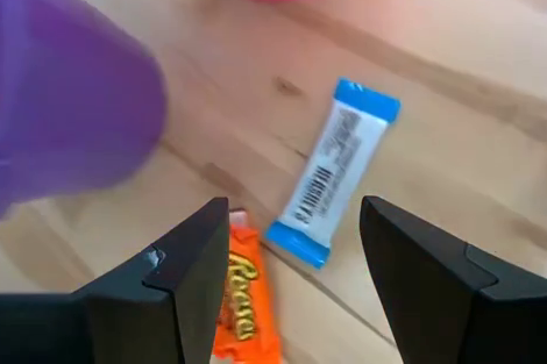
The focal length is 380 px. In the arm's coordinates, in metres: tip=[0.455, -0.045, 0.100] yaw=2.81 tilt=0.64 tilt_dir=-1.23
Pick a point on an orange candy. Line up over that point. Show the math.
Orange candy: pixel (242, 306)
Going straight down, the gripper lands at: (367, 209)
Error right in the image: about -0.061 m
Error up in the image: about -0.051 m
Image right, in the arm's axes = (cos(yaw), sin(yaw)) = (cos(2.81), sin(2.81)) = (-0.946, 0.326)
Image up, in the arm's axes = (-sin(yaw), cos(yaw)) = (-0.326, -0.946)
Move = error right * image right + error up * image up = -0.061 * (-0.946, 0.326) + (-0.051) * (-0.326, -0.946) = (0.074, 0.028) m
New position = tip + move = (0.455, -0.045) + (0.074, 0.028) = (0.529, -0.017) m
Distance to move = sqrt(0.074^2 + 0.028^2) = 0.079 m
Lined up before the move (within 0.02 m)? 0.079 >= 0.02, so no
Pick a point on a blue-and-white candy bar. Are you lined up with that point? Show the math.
Blue-and-white candy bar: pixel (335, 172)
Going straight down, the gripper lands at: (367, 209)
Error right in the image: about -0.015 m
Error up in the image: about 0.019 m
Image right, in the arm's axes = (cos(yaw), sin(yaw)) = (cos(2.81), sin(2.81)) = (-0.946, 0.326)
Image up, in the arm's axes = (-sin(yaw), cos(yaw)) = (-0.326, -0.946)
Move = error right * image right + error up * image up = -0.015 * (-0.946, 0.326) + 0.019 * (-0.326, -0.946) = (0.008, -0.023) m
New position = tip + move = (0.455, -0.045) + (0.008, -0.023) = (0.463, -0.068) m
Distance to move = sqrt(0.008^2 + (-0.023)^2) = 0.024 m
Lined up (within 0.02 m)? 0.024 >= 0.02, so no
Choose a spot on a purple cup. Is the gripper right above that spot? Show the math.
Purple cup: pixel (4, 97)
Going straight down, the gripper lands at: (367, 209)
Error right in the image: about -0.104 m
Error up in the image: about 0.040 m
Image right, in the arm's axes = (cos(yaw), sin(yaw)) = (cos(2.81), sin(2.81)) = (-0.946, 0.326)
Image up, in the arm's axes = (-sin(yaw), cos(yaw)) = (-0.326, -0.946)
Move = error right * image right + error up * image up = -0.104 * (-0.946, 0.326) + 0.040 * (-0.326, -0.946) = (0.085, -0.072) m
New position = tip + move = (0.455, -0.045) + (0.085, -0.072) = (0.540, -0.117) m
Distance to move = sqrt(0.085^2 + (-0.072)^2) = 0.111 m
Lined up (within 0.02 m)? 0.111 >= 0.02, so no
